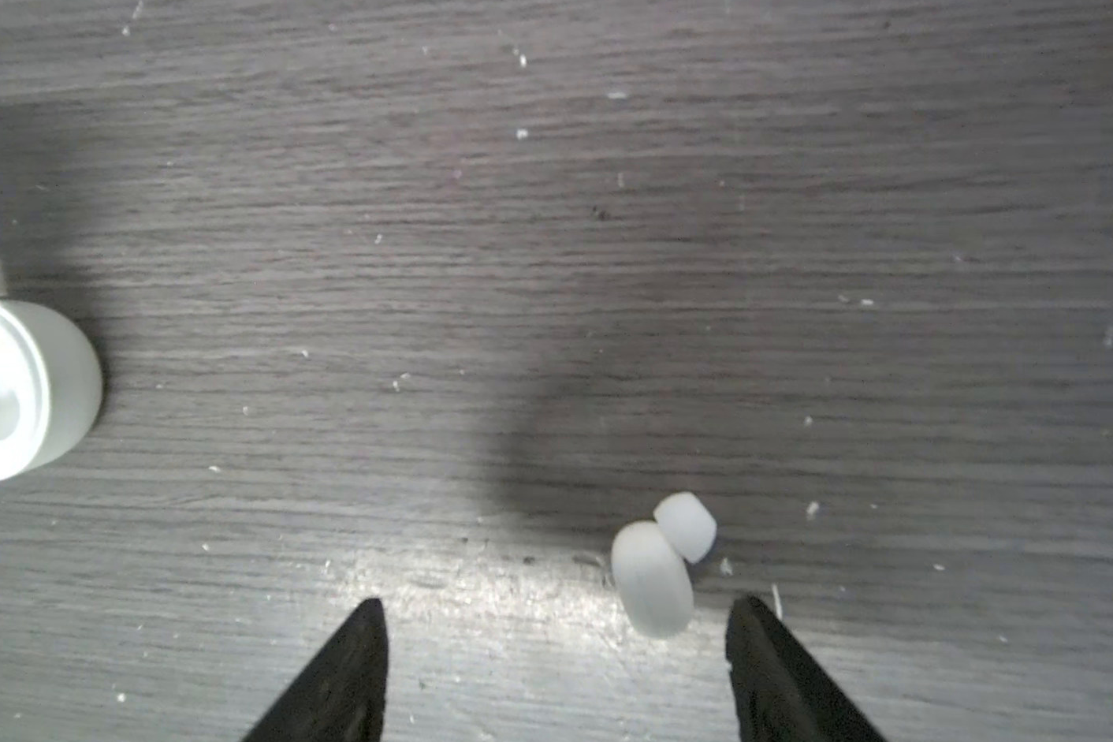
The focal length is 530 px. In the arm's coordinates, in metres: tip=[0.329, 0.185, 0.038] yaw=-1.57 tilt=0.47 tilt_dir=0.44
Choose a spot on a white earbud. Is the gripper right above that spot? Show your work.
White earbud: pixel (657, 570)
Going straight down, the gripper lands at: (582, 555)
Error right in the image ≈ 0.017 m
Error up in the image ≈ 0.004 m
Image right, in the arm's axes = (cos(yaw), sin(yaw)) = (cos(-1.57), sin(-1.57)) = (0.001, -1.000)
Image up, in the arm's axes = (-sin(yaw), cos(yaw)) = (1.000, 0.001)
Move = error right * image right + error up * image up = 0.017 * (0.001, -1.000) + 0.004 * (1.000, 0.001) = (0.004, -0.017) m
Goal = tip + move = (0.329, 0.185) + (0.004, -0.017) = (0.333, 0.168) m
Distance to move = sqrt(0.004^2 + (-0.017)^2) = 0.017 m
Lined up (within 0.02 m)? 0.017 < 0.02, so yes
